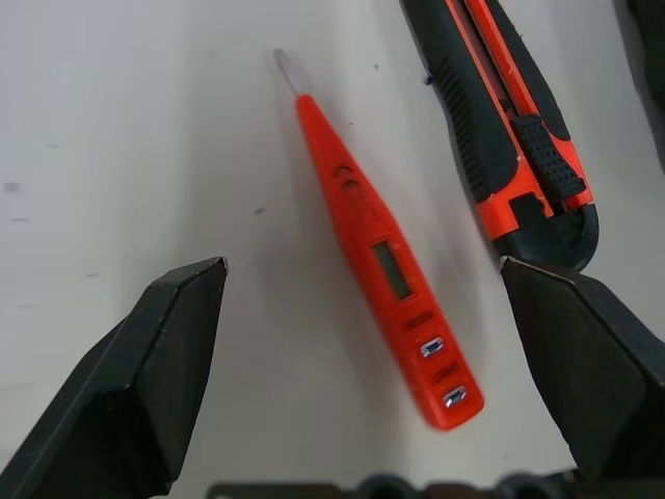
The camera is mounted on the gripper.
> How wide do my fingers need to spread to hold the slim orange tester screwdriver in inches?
0.7
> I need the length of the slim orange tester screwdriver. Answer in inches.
5.0
